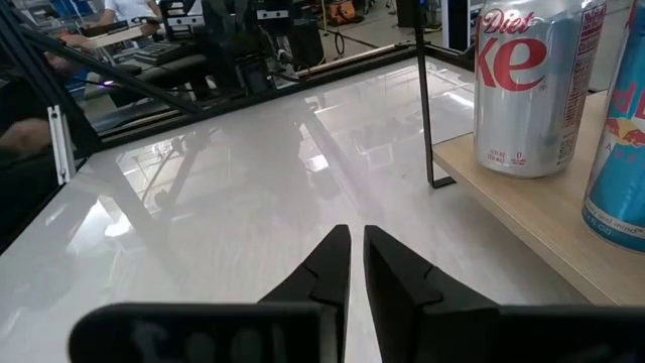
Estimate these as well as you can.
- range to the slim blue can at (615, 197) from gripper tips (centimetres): 14.6
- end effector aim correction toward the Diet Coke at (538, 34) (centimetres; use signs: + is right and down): +10.6, -7.0
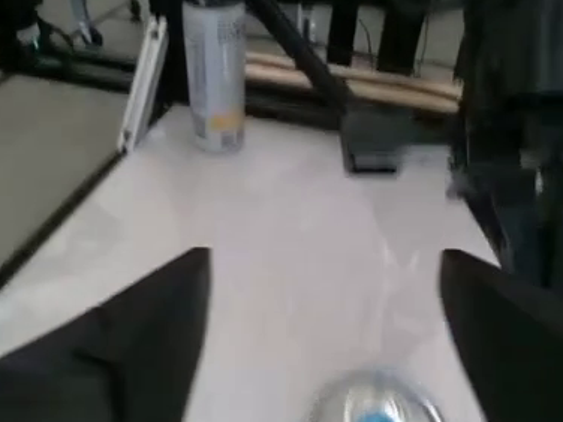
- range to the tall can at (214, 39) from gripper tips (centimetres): 38.9
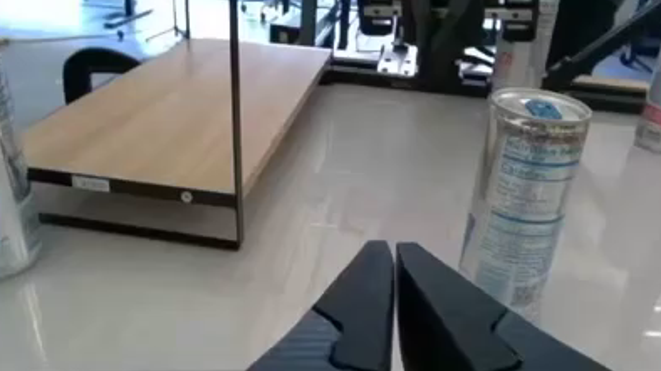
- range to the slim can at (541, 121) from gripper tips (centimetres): 19.3
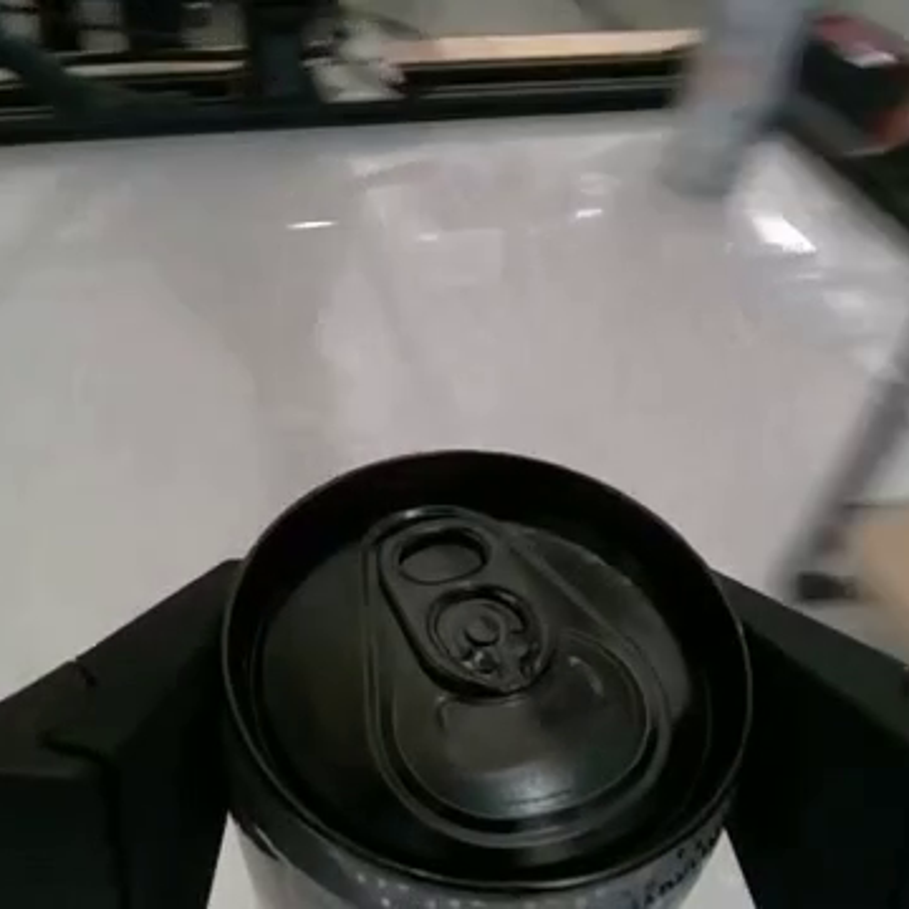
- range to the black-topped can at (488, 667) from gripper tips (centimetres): 2.5
